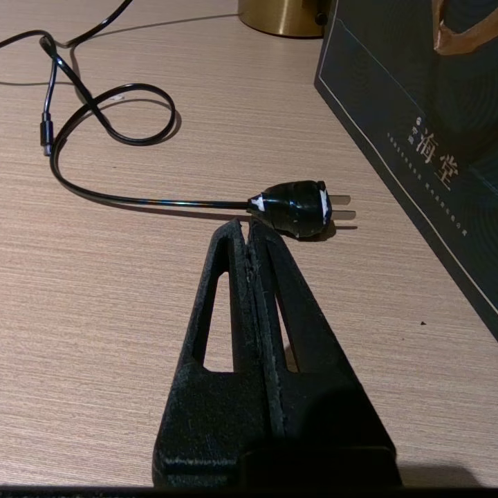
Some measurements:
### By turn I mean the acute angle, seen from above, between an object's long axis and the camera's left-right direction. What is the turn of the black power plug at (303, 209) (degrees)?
3°

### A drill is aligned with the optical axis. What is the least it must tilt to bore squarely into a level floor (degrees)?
43°

